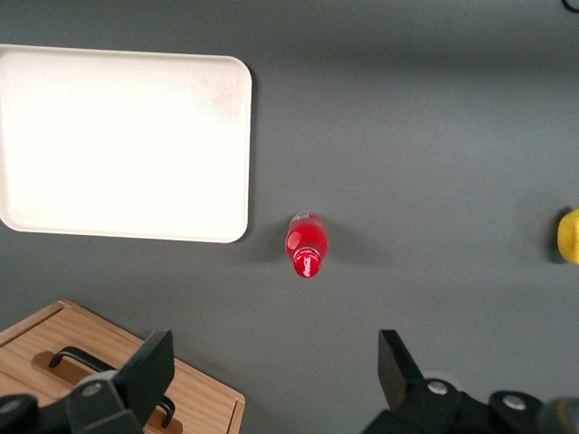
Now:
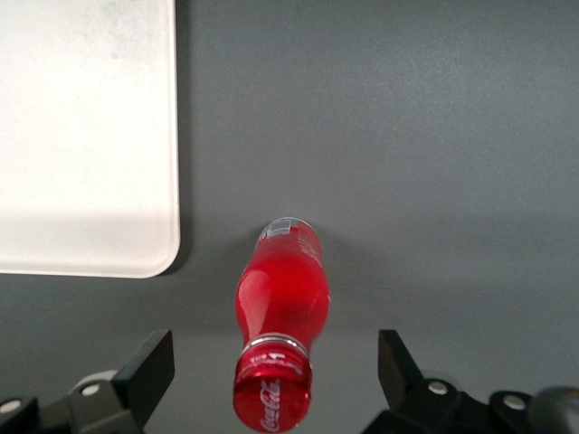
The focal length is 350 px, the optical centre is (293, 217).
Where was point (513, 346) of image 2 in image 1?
[433, 288]
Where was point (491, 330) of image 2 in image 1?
[420, 278]
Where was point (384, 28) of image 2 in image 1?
[359, 112]
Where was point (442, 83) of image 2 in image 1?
[390, 140]
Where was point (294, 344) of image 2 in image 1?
[314, 250]
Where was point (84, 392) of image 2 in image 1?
on the gripper
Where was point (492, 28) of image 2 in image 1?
[416, 113]
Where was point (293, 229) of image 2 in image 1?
[310, 215]
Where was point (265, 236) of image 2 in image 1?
[295, 219]
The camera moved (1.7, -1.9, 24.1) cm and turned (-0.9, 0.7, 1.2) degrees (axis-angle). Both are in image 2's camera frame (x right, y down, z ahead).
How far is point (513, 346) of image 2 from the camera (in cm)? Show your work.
Match in image 1: (433, 288)
Lens distortion: small
With the camera's turn undone = (433, 288) rotated by (0.9, -0.7, -1.2) degrees = (429, 279)
Disparity in x = 429 - 513 = -84 px
Pixels from centre = 429 - 293 = 136 px
Depth = (focal length × move right - pixels from centre × move ahead) / disparity = (350 × 1.7 - 136 × 24.1) / (-84) = (595 - 3277.6) / (-84) = -2682.6 / (-84) = 31.9 cm
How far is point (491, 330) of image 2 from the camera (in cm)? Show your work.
Match in image 1: (420, 278)
Lens distortion: small
With the camera's turn undone = (420, 278) rotated by (0.9, -0.7, -1.2) degrees = (416, 269)
Disparity in x = 416 - 491 = -75 px
Pixels from centre = 416 - 293 = 123 px
Depth = (focal length × move right - pixels from centre × move ahead) / disparity = (350 × 1.7 - 123 × 24.1) / (-75) = (595 - 2964.3) / (-75) = -2369.3 / (-75) = 31.6 cm
